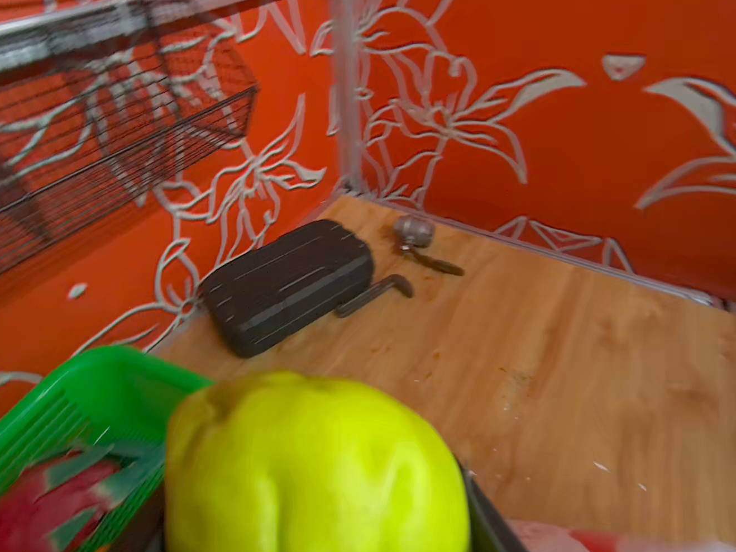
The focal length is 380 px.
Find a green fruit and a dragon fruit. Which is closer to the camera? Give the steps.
Green fruit: pixel (316, 501), depth ≈ 5.9 cm
Dragon fruit: pixel (29, 529), depth ≈ 32.4 cm
Depths: 5.9 < 32.4
Closer to the camera: green fruit
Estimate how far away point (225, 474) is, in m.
0.062
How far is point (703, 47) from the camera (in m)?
0.446
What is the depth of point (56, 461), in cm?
36.0
